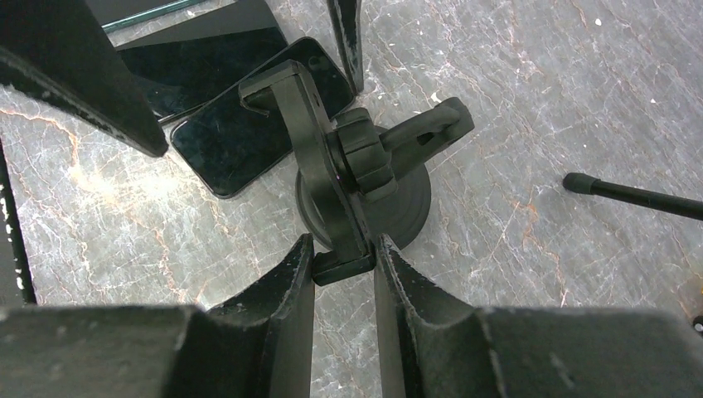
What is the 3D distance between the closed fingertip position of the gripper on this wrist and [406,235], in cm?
15.4

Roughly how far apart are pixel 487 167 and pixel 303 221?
0.174 meters

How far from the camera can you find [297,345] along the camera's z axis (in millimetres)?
81

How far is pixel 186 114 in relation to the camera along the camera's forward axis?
291 millimetres

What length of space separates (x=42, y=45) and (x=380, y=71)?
0.847 ft

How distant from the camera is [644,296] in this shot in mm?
330

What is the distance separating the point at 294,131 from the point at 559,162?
0.310m

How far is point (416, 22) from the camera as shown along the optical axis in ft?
1.105

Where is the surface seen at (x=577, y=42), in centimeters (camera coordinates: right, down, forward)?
(23.1, -16.0, 36.0)

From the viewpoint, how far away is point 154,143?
0.150 m

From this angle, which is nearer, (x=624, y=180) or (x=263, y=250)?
(x=263, y=250)

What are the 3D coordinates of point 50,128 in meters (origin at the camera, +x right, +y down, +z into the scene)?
(-0.235, -0.057, 0.278)

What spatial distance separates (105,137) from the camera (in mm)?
283

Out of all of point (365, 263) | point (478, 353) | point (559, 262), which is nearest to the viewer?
point (478, 353)

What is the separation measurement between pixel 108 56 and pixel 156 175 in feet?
0.541

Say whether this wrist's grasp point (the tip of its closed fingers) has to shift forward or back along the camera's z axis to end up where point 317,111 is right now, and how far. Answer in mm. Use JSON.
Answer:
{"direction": "back", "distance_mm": 28}

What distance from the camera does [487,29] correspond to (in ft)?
1.138

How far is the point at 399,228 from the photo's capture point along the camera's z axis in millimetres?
294

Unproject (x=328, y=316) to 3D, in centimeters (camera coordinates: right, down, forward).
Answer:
(-1.7, 9.3, 28.8)

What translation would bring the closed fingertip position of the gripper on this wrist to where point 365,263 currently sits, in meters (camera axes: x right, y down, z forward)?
(0.007, 0.005, -0.025)

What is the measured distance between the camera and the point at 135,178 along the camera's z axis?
28.2 cm

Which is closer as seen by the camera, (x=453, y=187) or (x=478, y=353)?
(x=478, y=353)

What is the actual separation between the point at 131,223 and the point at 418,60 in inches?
11.09

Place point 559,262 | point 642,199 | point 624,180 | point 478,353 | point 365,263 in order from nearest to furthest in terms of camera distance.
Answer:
point 478,353, point 365,263, point 642,199, point 559,262, point 624,180

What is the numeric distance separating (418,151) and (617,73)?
0.348 metres

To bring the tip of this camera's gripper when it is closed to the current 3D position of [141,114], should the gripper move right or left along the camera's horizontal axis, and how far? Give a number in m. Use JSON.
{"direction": "left", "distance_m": 0.084}

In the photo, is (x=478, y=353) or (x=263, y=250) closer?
(x=478, y=353)
